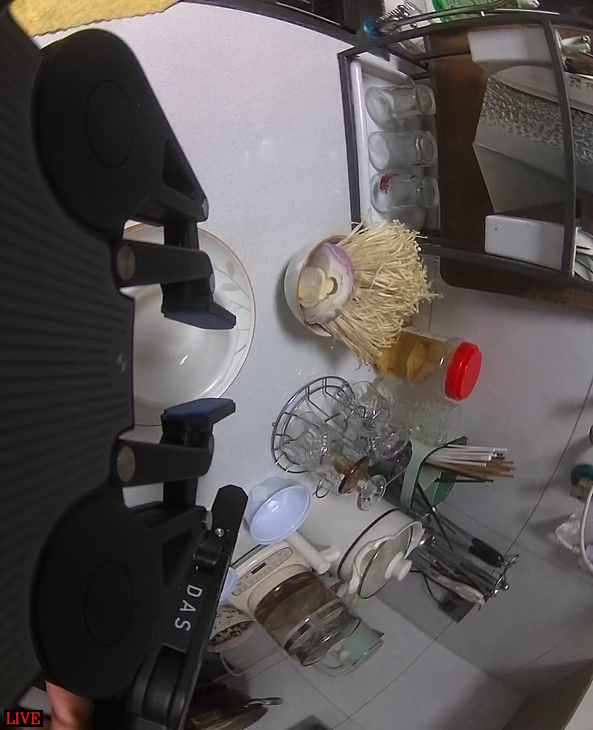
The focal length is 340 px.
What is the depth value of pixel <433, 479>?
The scene depth at pixel <433, 479> is 58.0 cm.

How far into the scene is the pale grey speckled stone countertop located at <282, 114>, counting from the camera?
Along the camera's viewing axis, the pale grey speckled stone countertop located at <282, 114> is 32.1 cm out.

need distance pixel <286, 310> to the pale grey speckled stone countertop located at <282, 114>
Straight-line distance, pixel <286, 310> to the pale grey speckled stone countertop located at <282, 114>: 25.0 cm.

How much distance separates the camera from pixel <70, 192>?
The estimated depth of pixel <70, 192> from the camera is 4.1 cm.

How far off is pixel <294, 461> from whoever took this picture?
In this image, the depth of pixel <294, 461> is roughly 52.1 cm.

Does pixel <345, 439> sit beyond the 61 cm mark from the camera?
No

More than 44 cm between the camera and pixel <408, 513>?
Yes

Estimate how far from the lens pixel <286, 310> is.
The depth of pixel <286, 310> is 43.2 cm.

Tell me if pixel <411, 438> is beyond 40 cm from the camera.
Yes

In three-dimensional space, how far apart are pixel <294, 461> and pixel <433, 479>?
The actual distance between pixel <294, 461> and pixel <433, 479> is close to 26.8 cm.

